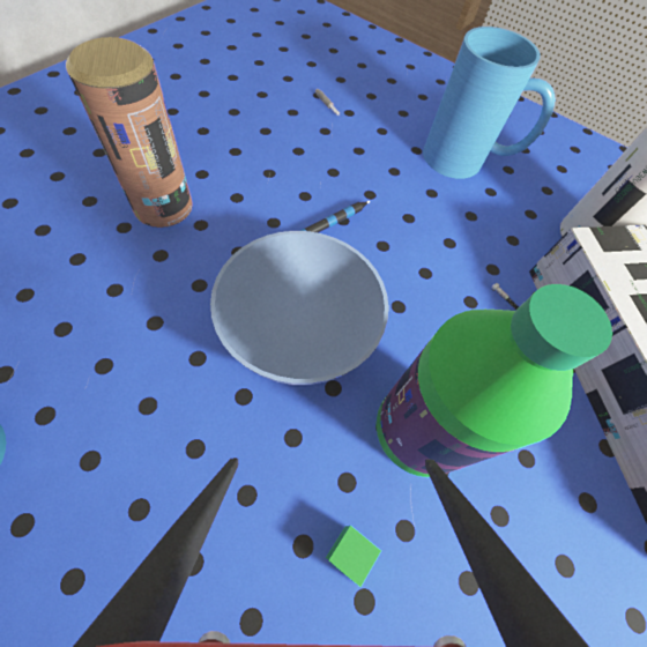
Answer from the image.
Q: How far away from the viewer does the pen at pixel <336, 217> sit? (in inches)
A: It's about 14.4 inches away.
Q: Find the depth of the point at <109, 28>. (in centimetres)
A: 53.9 centimetres from the camera.
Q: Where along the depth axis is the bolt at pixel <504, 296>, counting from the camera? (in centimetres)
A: Around 34.5 centimetres.
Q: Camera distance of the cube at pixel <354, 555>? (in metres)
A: It's roughly 0.225 metres from the lens.
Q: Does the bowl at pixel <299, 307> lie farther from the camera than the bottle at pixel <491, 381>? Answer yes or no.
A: Yes
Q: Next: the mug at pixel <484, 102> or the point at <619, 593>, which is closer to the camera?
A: The closer one is the point at <619, 593>.
